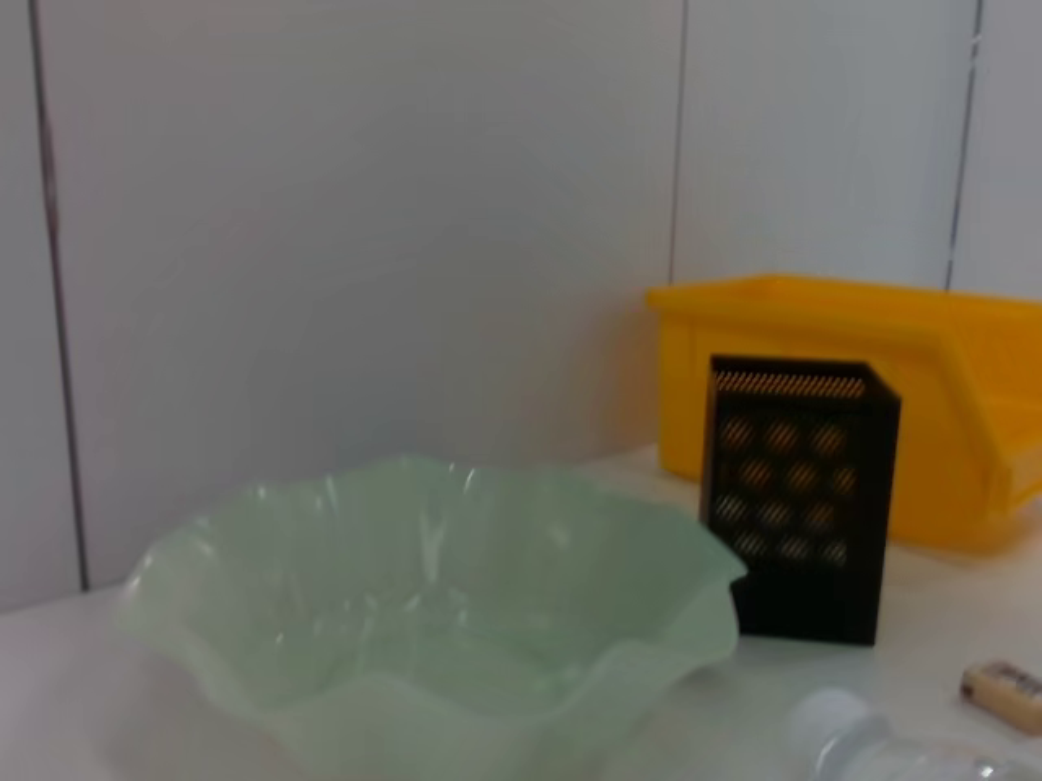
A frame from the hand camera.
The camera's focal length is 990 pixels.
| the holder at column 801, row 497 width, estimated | 7.4 centimetres |
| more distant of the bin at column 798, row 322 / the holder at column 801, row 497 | the bin |
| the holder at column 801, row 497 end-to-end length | 12.7 centimetres |
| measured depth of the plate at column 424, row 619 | 42.7 centimetres |
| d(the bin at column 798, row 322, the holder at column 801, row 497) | 15.9 centimetres |
